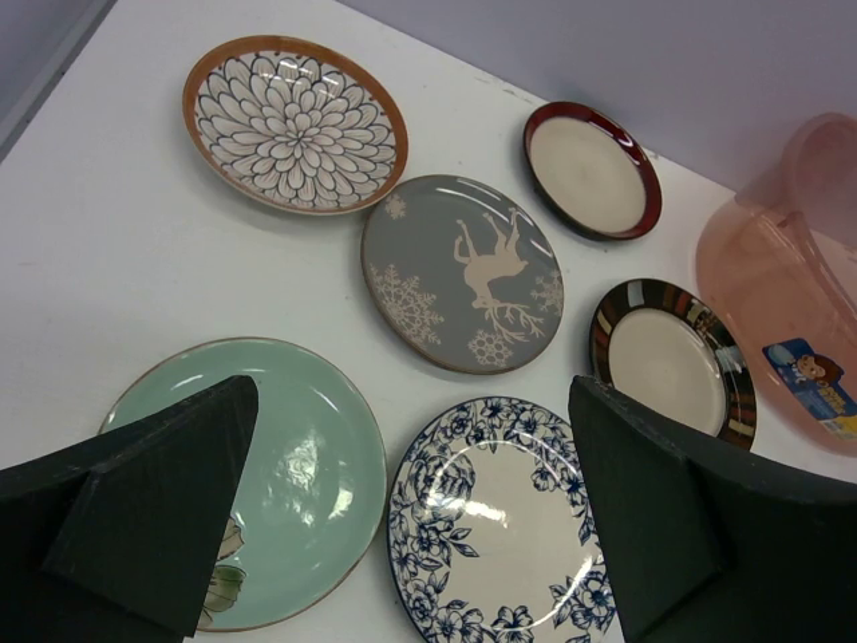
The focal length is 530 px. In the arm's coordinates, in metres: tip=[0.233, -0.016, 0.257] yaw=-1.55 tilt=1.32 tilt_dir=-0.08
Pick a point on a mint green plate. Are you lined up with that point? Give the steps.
Mint green plate: pixel (308, 508)
Spot straight below the gripper: (290, 491)
Offset right in the image ≈ 0.014 m
Offset up in the image ≈ -0.011 m
Image right, in the arm's axes = (cos(yaw), sin(yaw)) = (cos(-1.55), sin(-1.55)) = (0.021, -1.000)
Image up, in the arm's axes = (-sin(yaw), cos(yaw)) = (1.000, 0.021)
Move = offset right × image right + offset up × image up = 0.014 × (0.021, -1.000) + (-0.011) × (1.000, 0.021) = (-0.011, -0.014) m
New position = tip + move = (0.233, -0.016) + (-0.011, -0.014) = (0.222, -0.030) m
Length of the move = √((-0.011)² + (-0.014)²) = 0.018 m
Lined up (within 0.02 m)? 0.018 < 0.02, so yes
